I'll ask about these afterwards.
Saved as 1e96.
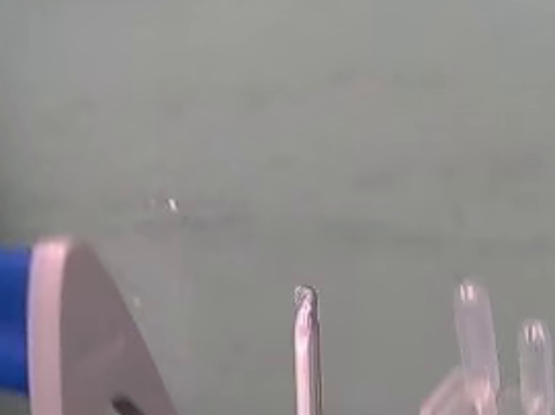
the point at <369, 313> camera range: 733 millimetres
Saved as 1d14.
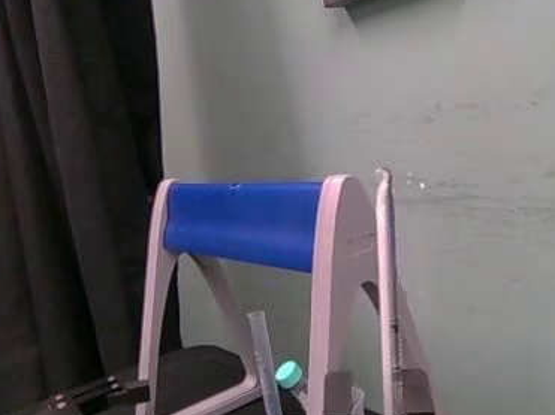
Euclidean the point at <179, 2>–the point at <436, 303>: 898 millimetres
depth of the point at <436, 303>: 888 millimetres
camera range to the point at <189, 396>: 760 millimetres
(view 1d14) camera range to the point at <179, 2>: 1349 millimetres
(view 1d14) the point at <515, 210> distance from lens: 736 millimetres
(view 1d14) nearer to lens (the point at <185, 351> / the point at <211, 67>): the point at <185, 351>
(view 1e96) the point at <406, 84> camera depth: 660 millimetres
